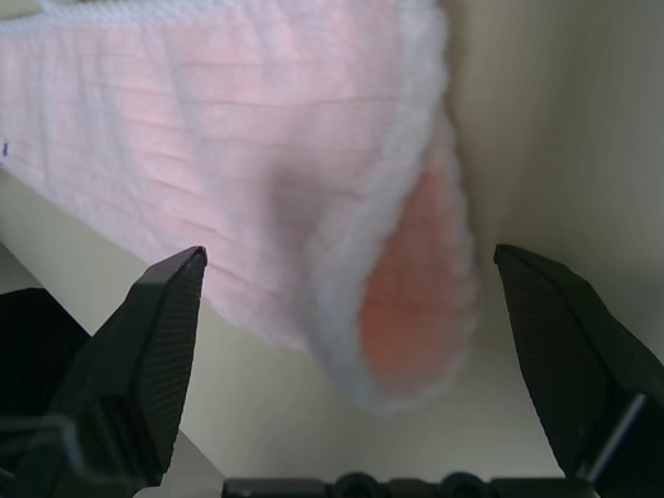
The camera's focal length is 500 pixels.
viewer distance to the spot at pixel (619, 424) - 0.082 m
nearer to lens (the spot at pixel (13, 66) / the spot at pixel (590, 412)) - the spot at pixel (590, 412)
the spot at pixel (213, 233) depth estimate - 0.204 m
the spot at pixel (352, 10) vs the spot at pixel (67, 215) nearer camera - the spot at pixel (352, 10)
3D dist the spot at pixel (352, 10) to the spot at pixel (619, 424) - 0.109 m
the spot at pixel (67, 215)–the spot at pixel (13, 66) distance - 0.110 m
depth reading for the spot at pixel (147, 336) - 0.088 m
